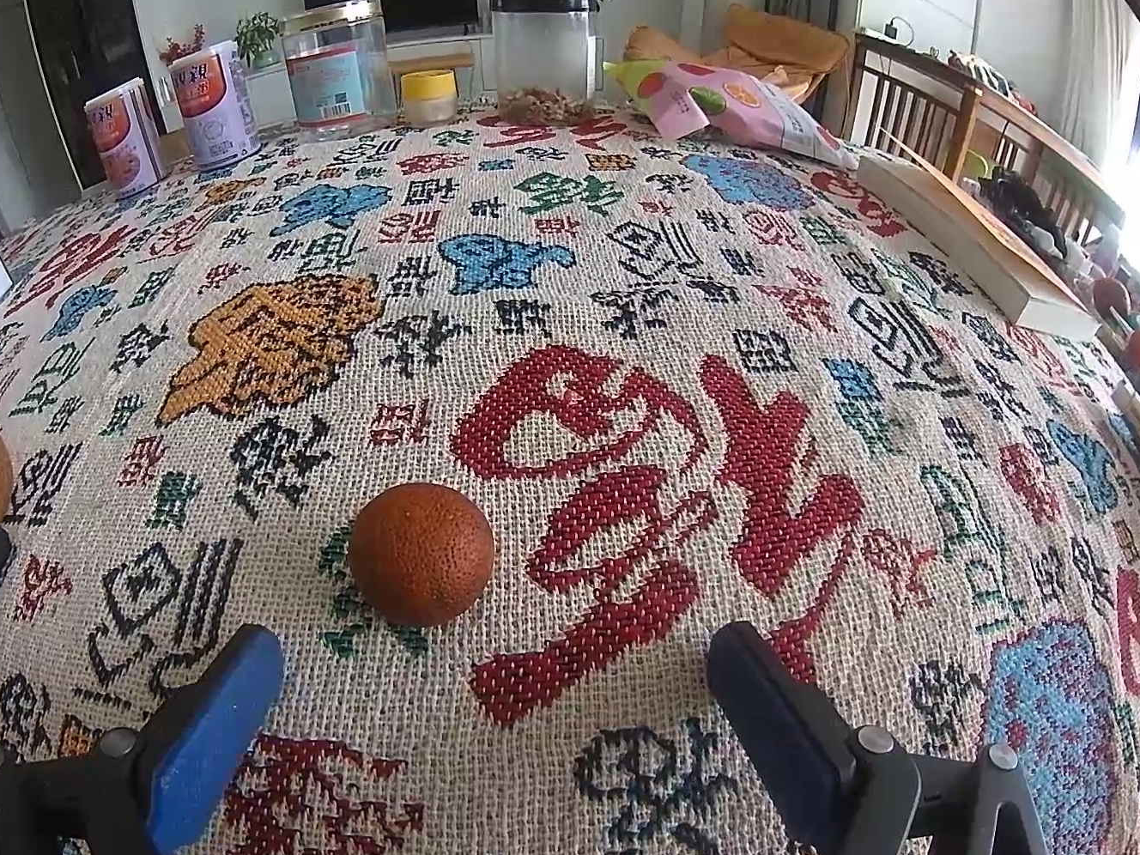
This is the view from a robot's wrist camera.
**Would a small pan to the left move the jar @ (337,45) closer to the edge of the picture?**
no

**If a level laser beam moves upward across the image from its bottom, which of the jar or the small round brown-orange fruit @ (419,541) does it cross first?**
the small round brown-orange fruit

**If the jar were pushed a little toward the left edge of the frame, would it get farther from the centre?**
yes

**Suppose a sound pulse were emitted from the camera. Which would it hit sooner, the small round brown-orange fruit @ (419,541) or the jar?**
the small round brown-orange fruit

